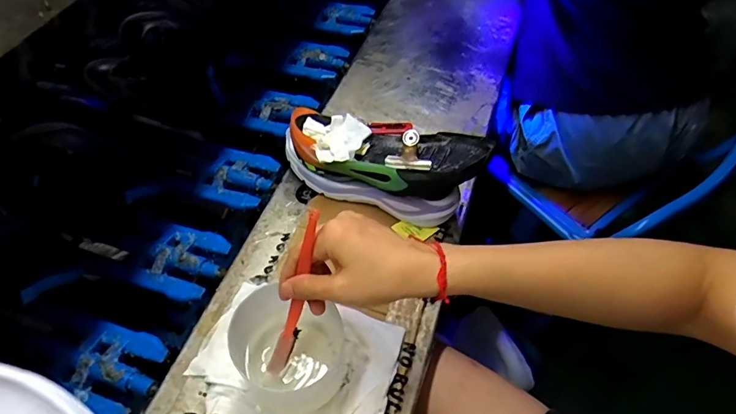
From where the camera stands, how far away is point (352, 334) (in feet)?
1.500

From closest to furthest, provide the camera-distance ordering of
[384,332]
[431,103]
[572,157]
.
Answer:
[384,332]
[431,103]
[572,157]

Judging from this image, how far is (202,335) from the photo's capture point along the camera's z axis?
18.63 inches

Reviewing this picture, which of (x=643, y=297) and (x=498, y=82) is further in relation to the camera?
(x=498, y=82)

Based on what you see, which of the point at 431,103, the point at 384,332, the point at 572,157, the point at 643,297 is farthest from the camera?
the point at 572,157

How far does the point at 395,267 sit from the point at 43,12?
271 mm

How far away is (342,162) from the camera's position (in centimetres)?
51.6

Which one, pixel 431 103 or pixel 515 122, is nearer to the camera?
pixel 431 103

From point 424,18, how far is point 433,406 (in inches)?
25.26

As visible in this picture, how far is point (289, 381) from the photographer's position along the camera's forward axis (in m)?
0.414

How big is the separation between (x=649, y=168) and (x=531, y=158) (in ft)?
0.607

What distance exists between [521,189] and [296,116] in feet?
1.656

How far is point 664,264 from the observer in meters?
0.321

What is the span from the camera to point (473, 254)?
342 millimetres

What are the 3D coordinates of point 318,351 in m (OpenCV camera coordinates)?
(-0.048, 0.140, 0.443)

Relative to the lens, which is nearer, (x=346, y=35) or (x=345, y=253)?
(x=345, y=253)

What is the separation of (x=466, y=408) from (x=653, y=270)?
0.245 m

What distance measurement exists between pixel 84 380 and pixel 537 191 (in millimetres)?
765

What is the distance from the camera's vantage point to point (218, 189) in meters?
0.628

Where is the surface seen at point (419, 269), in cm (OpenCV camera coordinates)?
(3.7, 4.5, 33.1)

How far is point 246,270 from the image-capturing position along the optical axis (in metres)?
0.516

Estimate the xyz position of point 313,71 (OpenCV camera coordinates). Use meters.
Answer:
(-0.093, -0.231, 0.781)

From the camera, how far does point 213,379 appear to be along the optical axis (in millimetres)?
435
